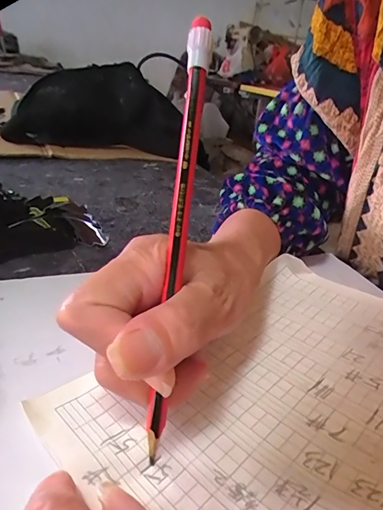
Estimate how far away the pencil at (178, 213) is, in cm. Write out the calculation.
Opposite edges: (201, 16), (156, 457)
Physical size parallel to the image plane ~ 18.1 cm
Size in the image = sqrt((201 - 156)**2 + (457 - 16)**2) = 443 px
Focal length ~ 390 px
Depth = focal length * physical size / size in the image = 390 * 18.1 / 443 = 15.9 cm
